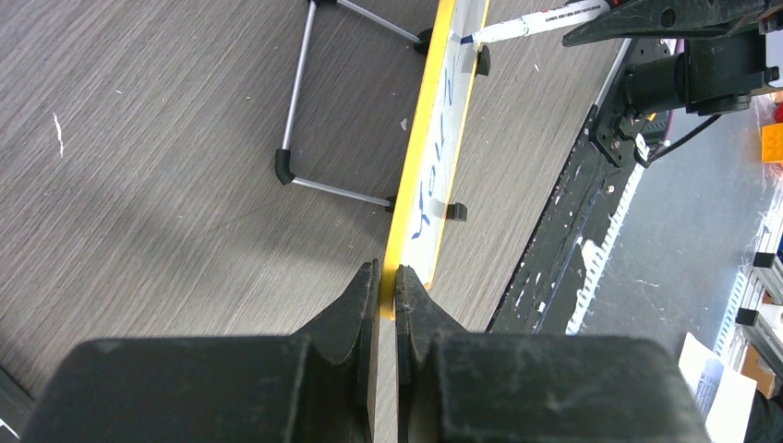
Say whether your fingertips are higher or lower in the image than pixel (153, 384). higher
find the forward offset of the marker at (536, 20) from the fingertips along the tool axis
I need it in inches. 4.9 inches
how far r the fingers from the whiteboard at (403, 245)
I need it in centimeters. 1.7 centimeters
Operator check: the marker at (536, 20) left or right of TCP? right
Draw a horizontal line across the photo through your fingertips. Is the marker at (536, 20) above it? yes
